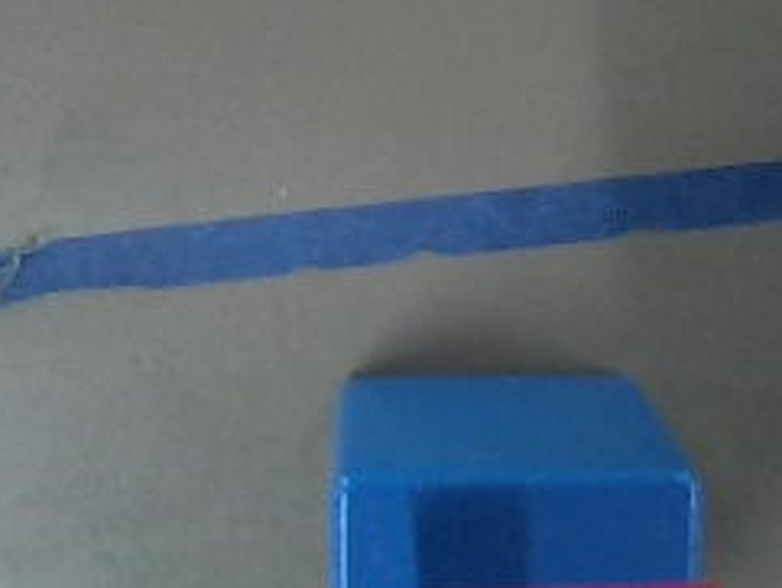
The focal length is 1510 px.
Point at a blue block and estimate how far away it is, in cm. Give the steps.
Pixel: (475, 479)
Edges: (332, 488), (699, 488)
Apparent size = 699 - 332 = 367 px
True size ≈ 4.8 cm
Depth = focal length × true size / apparent size = 1510 × 4.8 / 367 = 19.7 cm
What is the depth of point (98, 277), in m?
0.24
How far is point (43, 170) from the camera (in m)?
0.24
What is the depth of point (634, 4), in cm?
23.8
